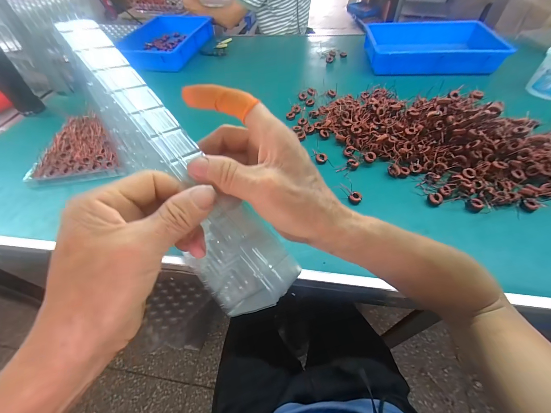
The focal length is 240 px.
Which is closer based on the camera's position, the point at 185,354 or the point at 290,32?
the point at 185,354

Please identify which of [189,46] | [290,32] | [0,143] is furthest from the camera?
[290,32]

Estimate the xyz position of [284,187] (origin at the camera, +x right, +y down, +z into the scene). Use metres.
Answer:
(0.006, -0.012, 0.155)

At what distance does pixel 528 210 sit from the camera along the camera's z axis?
1.528ft

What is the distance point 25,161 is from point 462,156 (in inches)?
44.45

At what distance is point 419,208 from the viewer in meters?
0.48

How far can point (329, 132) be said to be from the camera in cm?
64.6

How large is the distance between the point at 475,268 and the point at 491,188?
1.114 ft

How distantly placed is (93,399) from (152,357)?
221 mm

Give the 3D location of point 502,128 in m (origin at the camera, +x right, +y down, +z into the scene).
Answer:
(0.482, -0.166, 0.513)

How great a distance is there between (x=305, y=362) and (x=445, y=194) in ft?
1.56

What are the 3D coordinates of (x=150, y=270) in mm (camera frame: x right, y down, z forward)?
(-70, 36, 135)

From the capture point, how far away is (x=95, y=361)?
0.14 meters

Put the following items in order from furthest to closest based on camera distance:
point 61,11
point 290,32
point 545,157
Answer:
1. point 290,32
2. point 61,11
3. point 545,157

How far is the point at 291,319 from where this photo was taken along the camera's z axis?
0.59 m

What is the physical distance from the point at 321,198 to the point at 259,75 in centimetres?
90.0

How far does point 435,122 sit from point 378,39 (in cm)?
51.6

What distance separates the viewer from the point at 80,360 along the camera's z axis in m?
0.12

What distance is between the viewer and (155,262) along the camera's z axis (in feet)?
0.45

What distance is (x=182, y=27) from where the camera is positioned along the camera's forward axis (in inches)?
46.96

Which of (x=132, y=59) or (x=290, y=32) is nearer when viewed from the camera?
(x=132, y=59)

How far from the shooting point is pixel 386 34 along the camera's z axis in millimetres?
856

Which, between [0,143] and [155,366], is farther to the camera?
[155,366]
